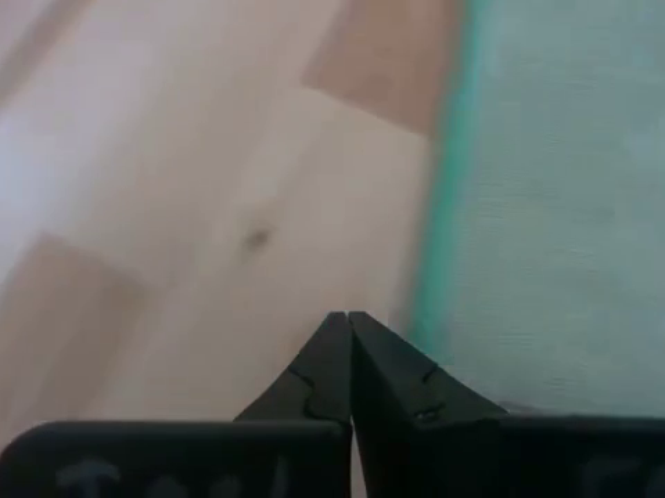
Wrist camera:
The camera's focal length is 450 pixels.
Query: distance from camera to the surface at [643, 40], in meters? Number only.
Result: 0.147
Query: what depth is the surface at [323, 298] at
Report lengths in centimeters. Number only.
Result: 12.0
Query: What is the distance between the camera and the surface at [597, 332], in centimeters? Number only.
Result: 12.2
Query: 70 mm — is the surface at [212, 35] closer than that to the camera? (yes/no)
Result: No.
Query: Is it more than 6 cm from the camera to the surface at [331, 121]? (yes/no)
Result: Yes.
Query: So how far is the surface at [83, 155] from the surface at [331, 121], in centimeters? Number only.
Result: 7.4
